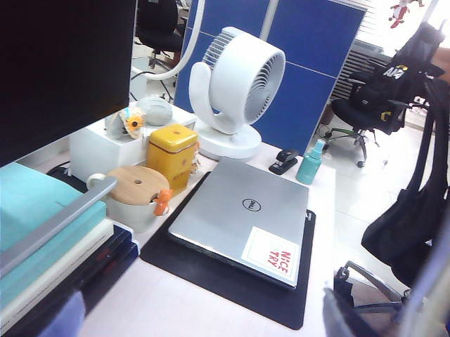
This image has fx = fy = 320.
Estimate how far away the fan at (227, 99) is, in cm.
76.2
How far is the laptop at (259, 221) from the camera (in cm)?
60.7
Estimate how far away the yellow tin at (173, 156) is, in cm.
62.0
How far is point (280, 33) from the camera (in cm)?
246.2
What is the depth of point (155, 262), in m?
0.494
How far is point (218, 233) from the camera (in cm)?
55.3
